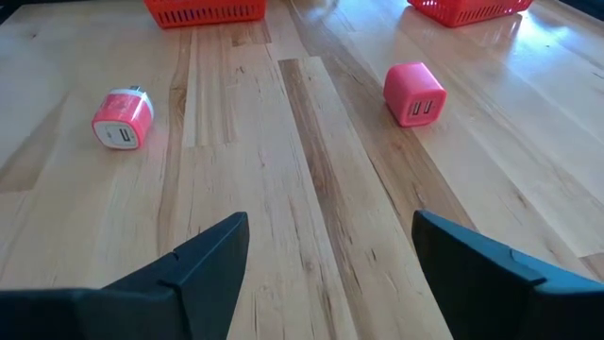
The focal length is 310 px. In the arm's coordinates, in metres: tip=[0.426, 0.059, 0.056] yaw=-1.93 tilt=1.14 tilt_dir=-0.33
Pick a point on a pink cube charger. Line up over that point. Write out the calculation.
Pink cube charger: at (413, 91)
Going straight down, the gripper lands at: (336, 295)
Offset right in the picture ≈ 0.063 m
Offset up in the picture ≈ 0.131 m
Picture right, in the arm's axes = (cos(yaw), sin(yaw)) = (cos(-1.93), sin(-1.93)) = (-0.352, -0.936)
Picture up, in the arm's axes = (-sin(yaw), cos(yaw)) = (0.936, -0.352)
Move = offset right · picture right + offset up · picture up = 0.063 · (-0.352, -0.936) + 0.131 · (0.936, -0.352) = (0.100, -0.105) m
Target = tip + move = (0.426, 0.059) + (0.100, -0.105) = (0.526, -0.046) m
Distance to move = √(0.100² + (-0.105)²) = 0.145 m
Lined up already (within 0.02 m)? 0.145 ≥ 0.02, so no
